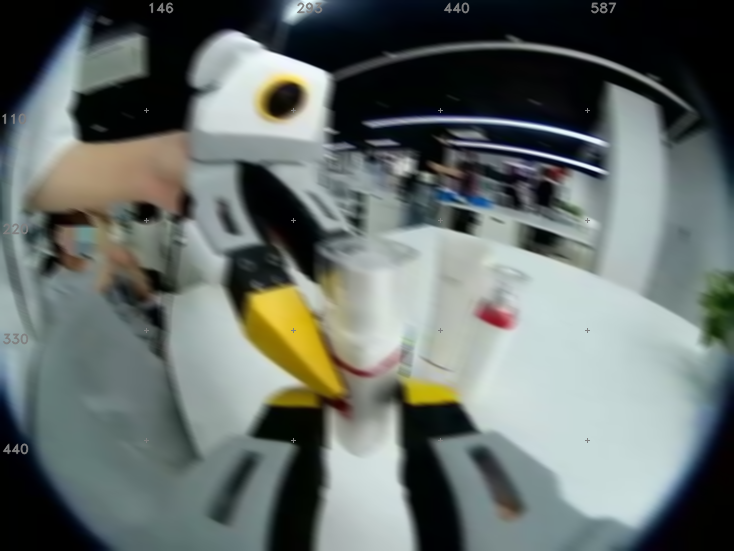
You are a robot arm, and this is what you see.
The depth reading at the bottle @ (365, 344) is 82 mm.
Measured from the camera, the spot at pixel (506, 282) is 187 mm away.
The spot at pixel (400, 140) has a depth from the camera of 4913 mm.
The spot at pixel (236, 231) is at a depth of 93 mm.
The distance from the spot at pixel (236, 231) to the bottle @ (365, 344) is 71 mm.
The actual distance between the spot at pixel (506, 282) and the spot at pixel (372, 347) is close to 163 mm.
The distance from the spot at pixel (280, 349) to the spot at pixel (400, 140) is 5811 mm.
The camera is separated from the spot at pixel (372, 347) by 82 mm.
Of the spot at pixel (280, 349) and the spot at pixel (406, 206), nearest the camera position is the spot at pixel (280, 349).
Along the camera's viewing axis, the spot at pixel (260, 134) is 101 mm out.
